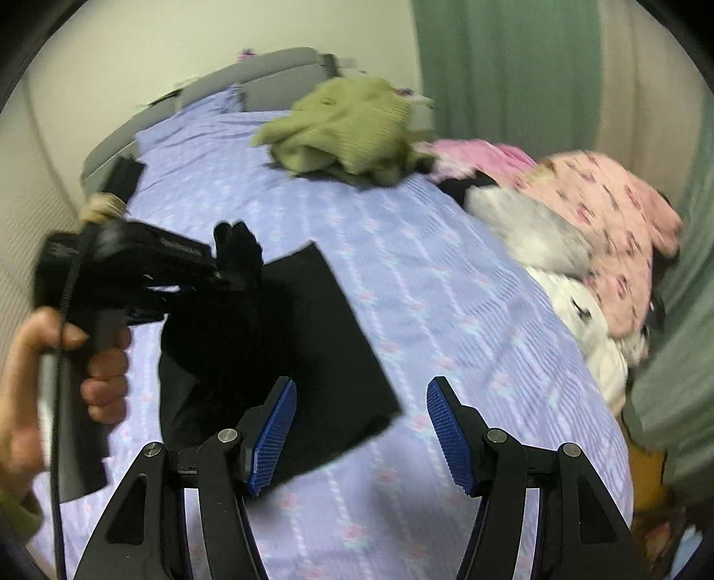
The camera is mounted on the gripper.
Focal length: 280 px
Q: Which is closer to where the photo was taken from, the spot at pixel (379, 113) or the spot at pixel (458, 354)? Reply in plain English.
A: The spot at pixel (458, 354), I think.
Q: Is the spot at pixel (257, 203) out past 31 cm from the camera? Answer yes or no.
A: Yes
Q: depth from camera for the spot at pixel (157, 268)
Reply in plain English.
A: Depth: 12.9 cm.
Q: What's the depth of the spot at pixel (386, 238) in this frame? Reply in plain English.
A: 39.9 cm, roughly.
